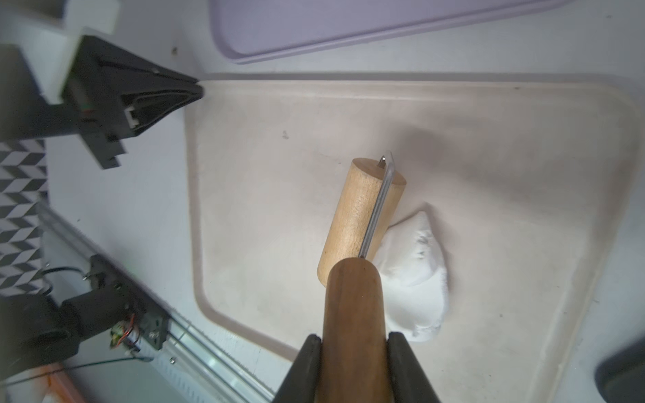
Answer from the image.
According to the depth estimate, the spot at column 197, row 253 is 31 centimetres from the camera.
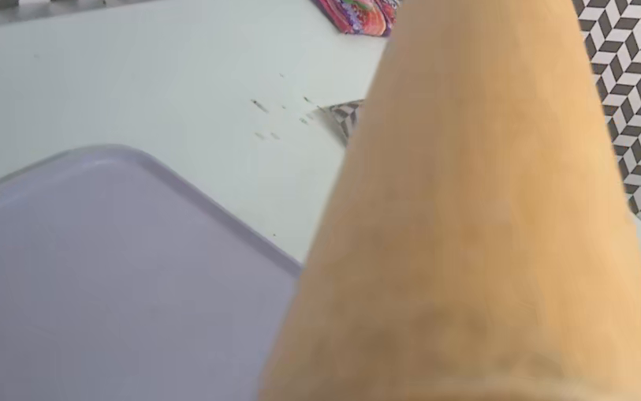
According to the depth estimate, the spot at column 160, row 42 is 60 centimetres from the camera.
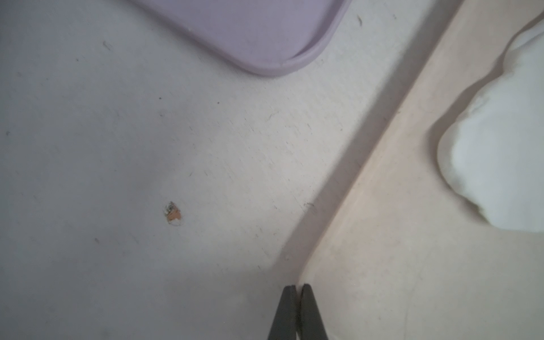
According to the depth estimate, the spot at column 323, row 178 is 11 centimetres from the camera.
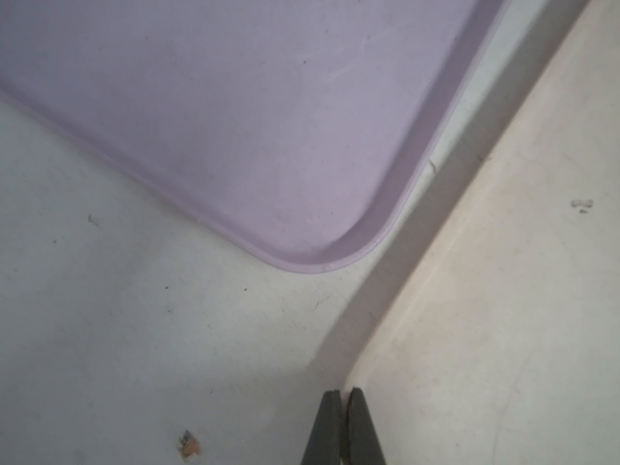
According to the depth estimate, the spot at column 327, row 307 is 10 centimetres from the camera.
